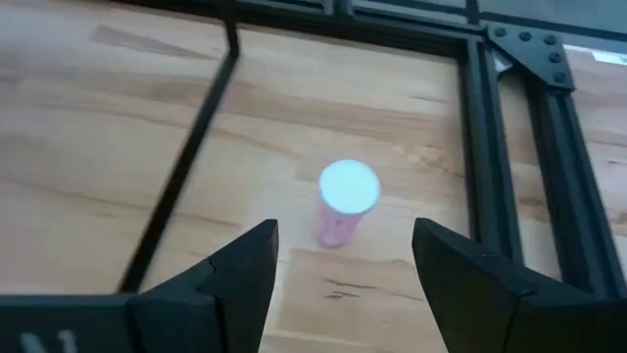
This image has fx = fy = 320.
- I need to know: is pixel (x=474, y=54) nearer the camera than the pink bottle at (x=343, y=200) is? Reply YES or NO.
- NO.
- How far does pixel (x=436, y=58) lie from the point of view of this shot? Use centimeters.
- 26.2 centimeters.
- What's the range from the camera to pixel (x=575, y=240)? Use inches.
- 7.0 inches.
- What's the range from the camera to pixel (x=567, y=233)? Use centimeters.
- 18.1 centimeters.
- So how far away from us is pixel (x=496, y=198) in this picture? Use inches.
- 7.5 inches.
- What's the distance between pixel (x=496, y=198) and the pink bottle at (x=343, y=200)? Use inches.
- 4.5 inches.
